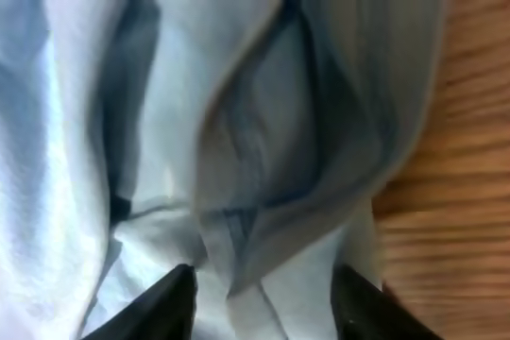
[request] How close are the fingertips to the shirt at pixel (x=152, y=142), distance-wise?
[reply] About 0.067 m
